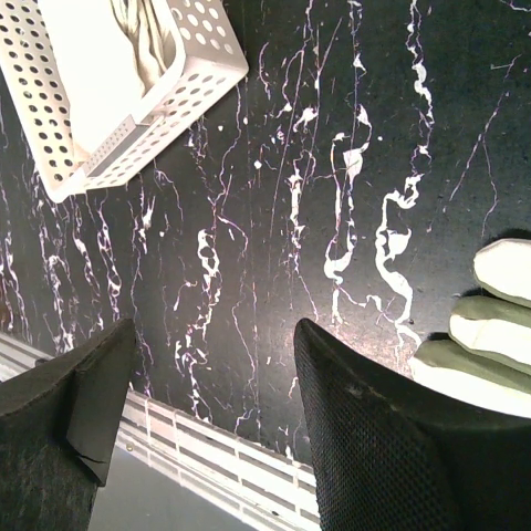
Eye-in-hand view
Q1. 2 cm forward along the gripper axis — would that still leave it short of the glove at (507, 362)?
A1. Yes

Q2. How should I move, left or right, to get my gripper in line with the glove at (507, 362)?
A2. Right

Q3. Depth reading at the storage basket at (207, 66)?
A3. Approximately 29.2 cm

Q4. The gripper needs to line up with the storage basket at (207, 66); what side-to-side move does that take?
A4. Left: 0.8 cm

